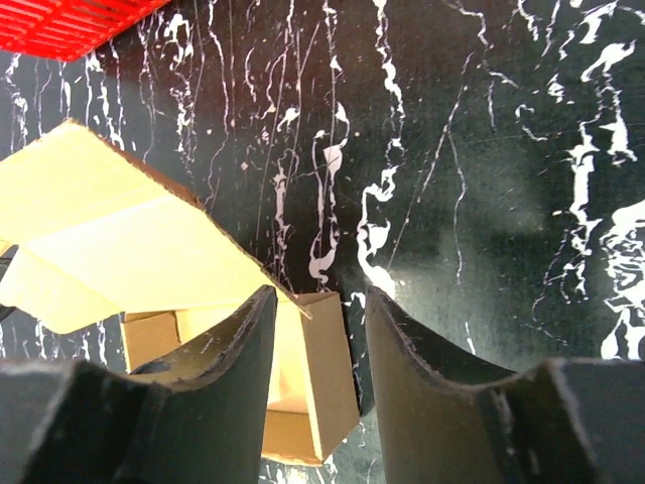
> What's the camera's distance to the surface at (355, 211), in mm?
264 millimeters
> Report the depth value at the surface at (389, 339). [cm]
9.5 centimeters
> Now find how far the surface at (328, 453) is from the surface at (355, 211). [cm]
15.1 centimeters
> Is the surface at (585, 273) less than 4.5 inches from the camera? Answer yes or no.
no
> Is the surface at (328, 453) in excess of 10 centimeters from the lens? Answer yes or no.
yes
